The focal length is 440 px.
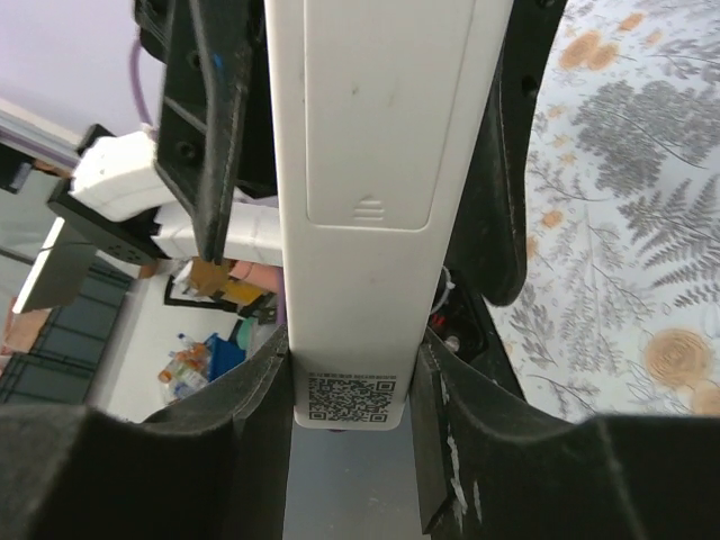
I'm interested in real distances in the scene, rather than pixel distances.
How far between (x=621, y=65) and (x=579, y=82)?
0.044 metres

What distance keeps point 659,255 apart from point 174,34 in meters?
0.347

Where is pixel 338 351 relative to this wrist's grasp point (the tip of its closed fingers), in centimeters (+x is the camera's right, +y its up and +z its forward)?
(-0.5, -0.1, -3.1)

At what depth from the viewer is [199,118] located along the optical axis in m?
0.148

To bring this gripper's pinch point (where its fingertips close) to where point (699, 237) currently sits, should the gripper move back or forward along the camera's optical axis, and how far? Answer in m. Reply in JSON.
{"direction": "forward", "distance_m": 0.162}

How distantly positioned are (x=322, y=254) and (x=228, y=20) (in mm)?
72

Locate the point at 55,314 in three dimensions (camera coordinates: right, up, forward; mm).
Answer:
(-1500, -194, 2152)

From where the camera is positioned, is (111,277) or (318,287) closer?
(318,287)

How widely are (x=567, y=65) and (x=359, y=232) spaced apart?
0.518m

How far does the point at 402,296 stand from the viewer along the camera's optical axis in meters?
0.105

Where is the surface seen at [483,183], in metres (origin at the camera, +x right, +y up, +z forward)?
(0.039, 0.029, 0.141)

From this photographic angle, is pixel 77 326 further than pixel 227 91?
Yes

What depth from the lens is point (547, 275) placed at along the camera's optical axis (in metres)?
0.406

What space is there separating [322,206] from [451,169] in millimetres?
26

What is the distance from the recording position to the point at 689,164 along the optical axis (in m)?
0.338

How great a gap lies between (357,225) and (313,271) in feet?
0.051

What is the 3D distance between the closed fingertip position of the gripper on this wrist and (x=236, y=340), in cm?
245.4

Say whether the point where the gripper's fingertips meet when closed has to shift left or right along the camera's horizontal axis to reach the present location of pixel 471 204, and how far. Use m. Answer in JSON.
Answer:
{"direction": "right", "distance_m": 0.038}

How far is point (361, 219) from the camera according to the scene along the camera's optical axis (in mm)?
91

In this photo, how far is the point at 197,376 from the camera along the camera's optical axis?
221.8 centimetres

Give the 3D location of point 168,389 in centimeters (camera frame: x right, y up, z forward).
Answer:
(-99.3, -59.4, 227.2)

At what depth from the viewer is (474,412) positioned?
0.076m

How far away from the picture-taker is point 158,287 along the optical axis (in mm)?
2563

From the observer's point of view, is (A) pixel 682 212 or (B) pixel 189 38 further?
(A) pixel 682 212

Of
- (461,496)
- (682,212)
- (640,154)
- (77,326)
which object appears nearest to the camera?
(461,496)

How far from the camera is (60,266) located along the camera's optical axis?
0.825 meters

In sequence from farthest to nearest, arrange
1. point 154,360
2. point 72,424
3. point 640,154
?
point 154,360
point 640,154
point 72,424
